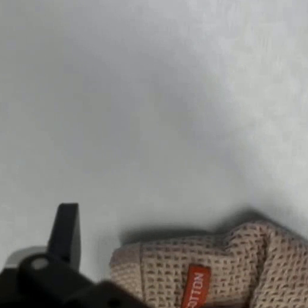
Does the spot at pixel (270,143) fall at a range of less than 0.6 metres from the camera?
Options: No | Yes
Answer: Yes
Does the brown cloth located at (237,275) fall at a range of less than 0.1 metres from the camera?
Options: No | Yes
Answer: No
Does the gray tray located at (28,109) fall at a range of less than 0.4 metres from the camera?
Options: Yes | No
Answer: Yes
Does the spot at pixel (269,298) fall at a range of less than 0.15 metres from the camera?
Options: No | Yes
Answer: No
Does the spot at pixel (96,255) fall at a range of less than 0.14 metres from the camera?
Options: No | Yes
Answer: No
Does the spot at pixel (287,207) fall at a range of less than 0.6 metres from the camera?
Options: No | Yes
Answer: Yes
